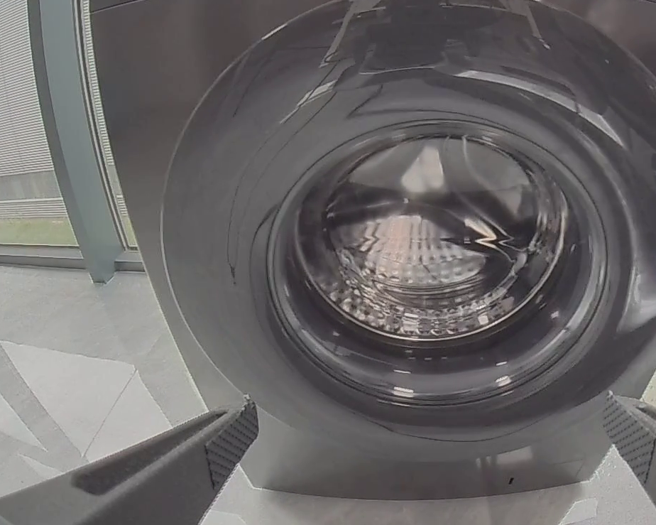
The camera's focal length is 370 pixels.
How far away does pixel 610,69 sit from the point where this was shot, in centimeters?
Approximately 16.6 cm
Distance of pixel 282,183 relative to pixel 610,69, in centimeters?
Approximately 24.5 cm
quick check: pixel 649,447 or pixel 206,144 closer to cam?
Pixel 649,447
Estimate depth: pixel 309,8. (Unit: centimeters)
Approximately 22.1 cm
Which sits in front relative to the camera, pixel 282,183 or pixel 346,86?
Pixel 346,86
How far into the scene is pixel 454,111, counting from the camera, in centimeters?
Approximately 22.7 cm
